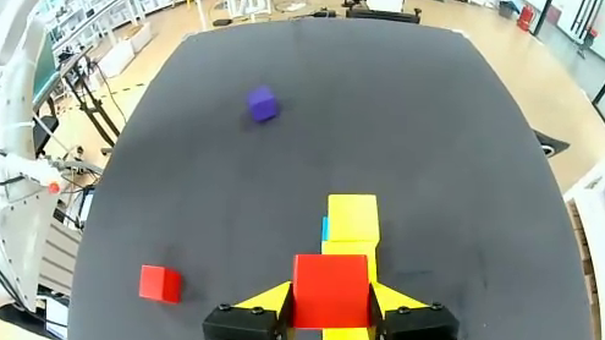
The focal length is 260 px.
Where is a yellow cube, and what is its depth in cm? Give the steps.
Position in the image: (352, 213)
Edges: (328, 220), (378, 220)
Apparent size = 378 − 328 = 50 px
Actual size ≈ 3.0 cm
Depth = focal length × actual size ÷ apparent size = 260 × 3.0 ÷ 50 = 15.6 cm
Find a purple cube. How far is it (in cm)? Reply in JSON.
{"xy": [263, 103], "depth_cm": 29.3}
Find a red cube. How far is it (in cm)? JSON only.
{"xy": [159, 283], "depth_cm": 17.6}
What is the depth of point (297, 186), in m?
0.27
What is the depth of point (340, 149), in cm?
29.2
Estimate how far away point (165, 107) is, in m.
0.33
